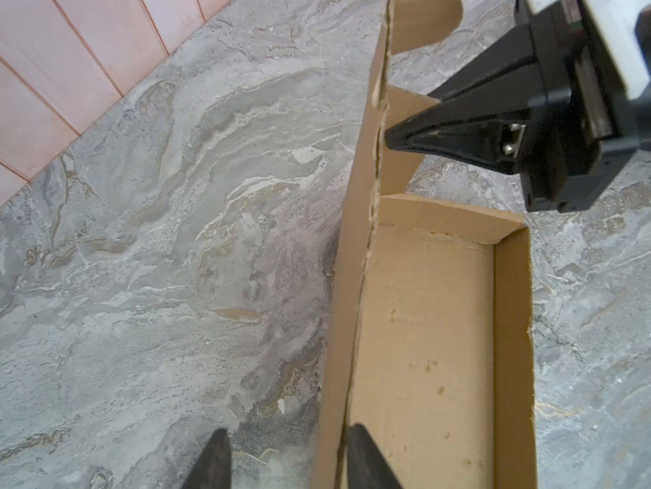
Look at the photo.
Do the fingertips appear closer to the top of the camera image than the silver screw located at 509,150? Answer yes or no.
No.
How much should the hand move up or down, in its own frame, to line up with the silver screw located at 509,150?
Up: 46 millimeters.
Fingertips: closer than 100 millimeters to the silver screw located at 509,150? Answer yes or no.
No.
